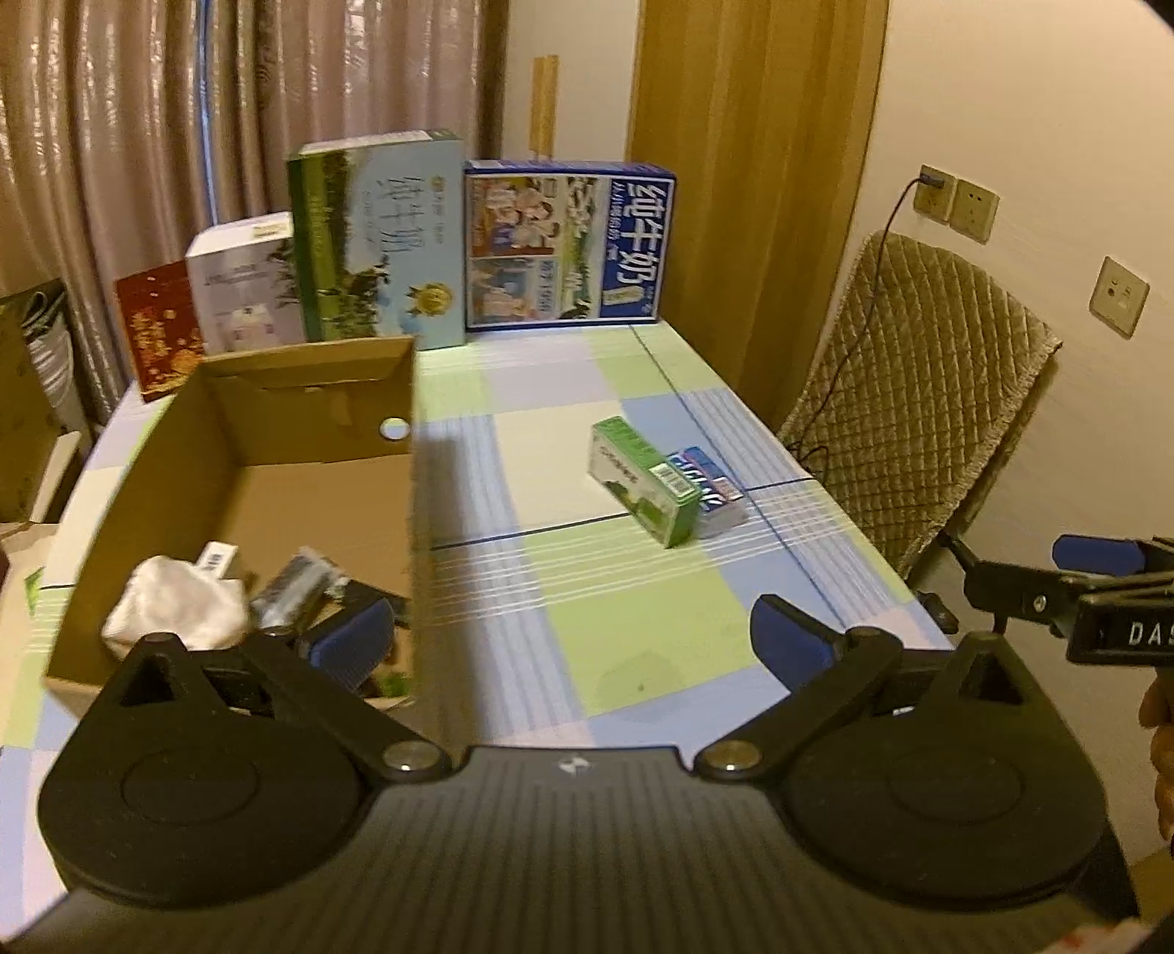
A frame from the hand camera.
Q: Which side of centre, right or left, is the only one the dark packet at [294, 588] is present in?
A: left
Q: Could the gripper sweep through the whole right half of the photo and hit the dark packet at [294, 588]?
A: no
